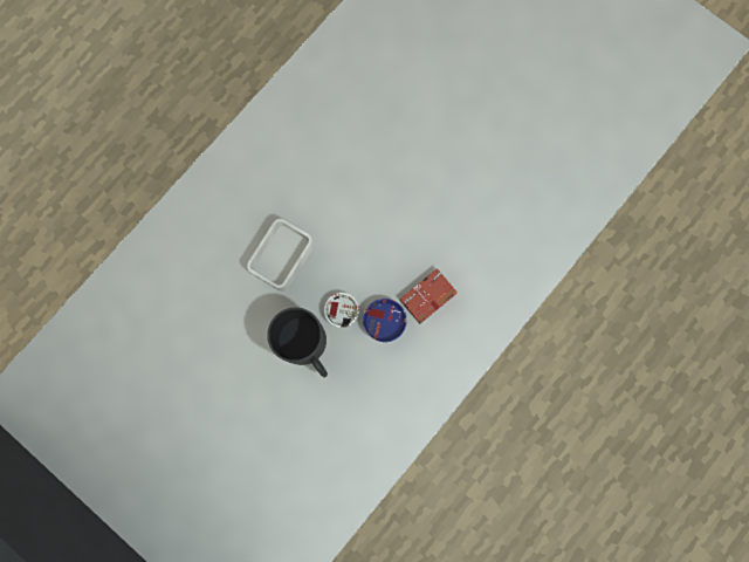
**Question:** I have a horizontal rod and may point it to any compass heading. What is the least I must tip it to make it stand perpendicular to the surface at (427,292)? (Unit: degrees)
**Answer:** 90

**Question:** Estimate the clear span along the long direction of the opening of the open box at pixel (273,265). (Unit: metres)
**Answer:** 0.089

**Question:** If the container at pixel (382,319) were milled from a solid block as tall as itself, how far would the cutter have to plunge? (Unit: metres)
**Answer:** 0.022

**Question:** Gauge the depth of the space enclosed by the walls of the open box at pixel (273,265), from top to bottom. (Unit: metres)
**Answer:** 0.029

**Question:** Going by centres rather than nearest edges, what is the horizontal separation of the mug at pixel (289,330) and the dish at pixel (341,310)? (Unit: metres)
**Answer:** 0.078

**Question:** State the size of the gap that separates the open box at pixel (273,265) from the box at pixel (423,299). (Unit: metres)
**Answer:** 0.164

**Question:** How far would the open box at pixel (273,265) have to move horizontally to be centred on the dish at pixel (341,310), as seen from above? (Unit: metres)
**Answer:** 0.132

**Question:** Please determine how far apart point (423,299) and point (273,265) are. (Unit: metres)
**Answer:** 0.247

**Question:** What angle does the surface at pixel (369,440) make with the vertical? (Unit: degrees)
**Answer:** 90

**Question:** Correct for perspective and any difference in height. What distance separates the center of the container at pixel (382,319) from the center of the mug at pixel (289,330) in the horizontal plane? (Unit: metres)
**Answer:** 0.134

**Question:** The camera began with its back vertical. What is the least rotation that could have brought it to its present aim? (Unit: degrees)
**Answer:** 80

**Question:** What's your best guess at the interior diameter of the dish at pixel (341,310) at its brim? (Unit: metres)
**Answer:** 0.049

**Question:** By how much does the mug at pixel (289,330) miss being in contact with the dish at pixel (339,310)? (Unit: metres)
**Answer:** 0.011

